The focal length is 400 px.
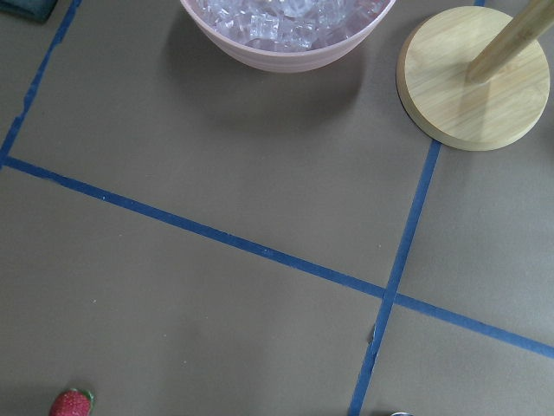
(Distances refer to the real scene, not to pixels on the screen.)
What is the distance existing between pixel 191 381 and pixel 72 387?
0.354 ft

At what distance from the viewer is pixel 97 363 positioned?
36.3cm

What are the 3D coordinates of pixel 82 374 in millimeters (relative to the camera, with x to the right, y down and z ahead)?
(-177, 152, 362)

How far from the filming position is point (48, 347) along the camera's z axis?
365 mm

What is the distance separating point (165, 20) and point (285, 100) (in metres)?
0.152

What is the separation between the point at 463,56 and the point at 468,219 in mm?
161

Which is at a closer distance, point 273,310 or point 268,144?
point 273,310

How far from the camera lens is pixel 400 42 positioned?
411 millimetres

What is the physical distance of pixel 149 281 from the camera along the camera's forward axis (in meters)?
0.374

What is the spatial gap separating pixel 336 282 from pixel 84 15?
1.229ft

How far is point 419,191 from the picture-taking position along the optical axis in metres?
0.387

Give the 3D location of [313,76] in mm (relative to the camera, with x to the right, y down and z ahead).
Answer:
(36, -131, 405)

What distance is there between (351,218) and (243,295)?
0.410 ft

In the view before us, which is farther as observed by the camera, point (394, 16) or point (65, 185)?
point (394, 16)

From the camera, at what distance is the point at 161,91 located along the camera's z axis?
403mm

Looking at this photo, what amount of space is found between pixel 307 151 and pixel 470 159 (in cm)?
15.9

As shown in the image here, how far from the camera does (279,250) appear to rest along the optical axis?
1.242ft

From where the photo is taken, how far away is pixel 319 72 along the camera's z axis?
0.406m

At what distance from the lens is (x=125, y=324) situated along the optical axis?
36.8 cm

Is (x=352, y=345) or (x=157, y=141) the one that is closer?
(x=352, y=345)

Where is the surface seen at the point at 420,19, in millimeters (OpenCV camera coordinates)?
(148, -194, 415)
